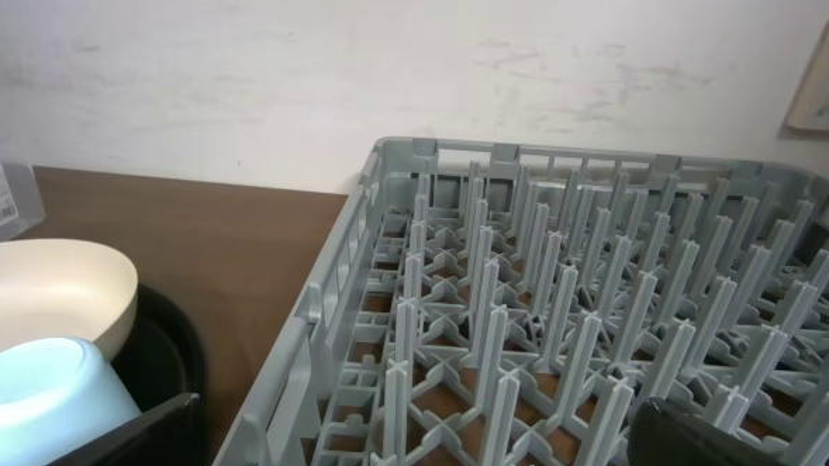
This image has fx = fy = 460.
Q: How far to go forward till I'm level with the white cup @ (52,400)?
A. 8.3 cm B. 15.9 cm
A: A.
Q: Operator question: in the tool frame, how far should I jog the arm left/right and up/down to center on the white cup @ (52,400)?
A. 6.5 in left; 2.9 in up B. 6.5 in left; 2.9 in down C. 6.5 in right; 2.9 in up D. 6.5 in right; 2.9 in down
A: B.
